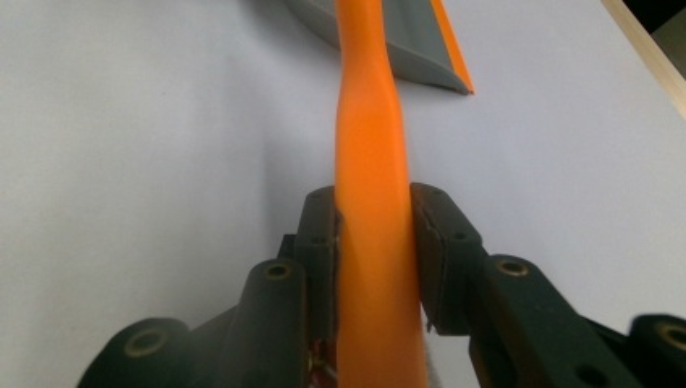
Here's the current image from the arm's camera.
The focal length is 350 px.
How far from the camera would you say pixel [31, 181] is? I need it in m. 0.139
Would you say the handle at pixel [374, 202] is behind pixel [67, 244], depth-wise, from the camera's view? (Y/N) N.
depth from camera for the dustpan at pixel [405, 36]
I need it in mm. 247
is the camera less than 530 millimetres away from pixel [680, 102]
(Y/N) Y.
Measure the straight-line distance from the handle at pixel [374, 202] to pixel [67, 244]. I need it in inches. 4.7
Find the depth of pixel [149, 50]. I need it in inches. 7.3
